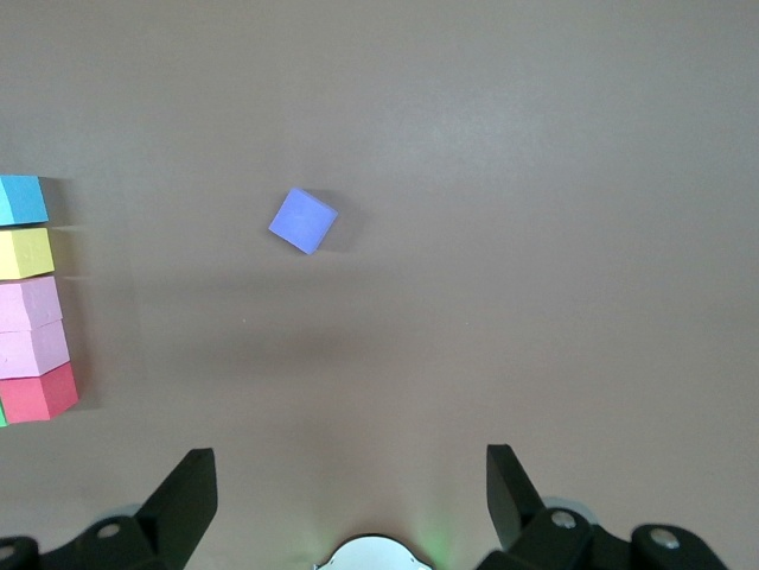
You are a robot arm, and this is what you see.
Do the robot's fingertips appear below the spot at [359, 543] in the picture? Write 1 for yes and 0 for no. 0
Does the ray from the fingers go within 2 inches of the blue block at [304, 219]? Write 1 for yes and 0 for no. 0
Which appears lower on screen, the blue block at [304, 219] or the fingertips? the fingertips
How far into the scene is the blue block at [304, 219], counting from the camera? 21.9 inches
